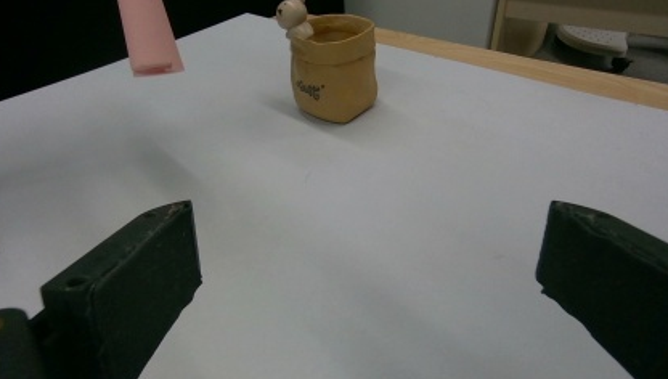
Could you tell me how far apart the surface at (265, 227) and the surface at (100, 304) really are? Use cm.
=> 18 cm
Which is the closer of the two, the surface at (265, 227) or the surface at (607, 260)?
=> the surface at (607, 260)
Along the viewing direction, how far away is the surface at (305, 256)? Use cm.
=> 22 cm
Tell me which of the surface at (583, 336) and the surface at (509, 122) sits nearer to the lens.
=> the surface at (583, 336)
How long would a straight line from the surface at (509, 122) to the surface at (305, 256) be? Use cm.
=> 21 cm
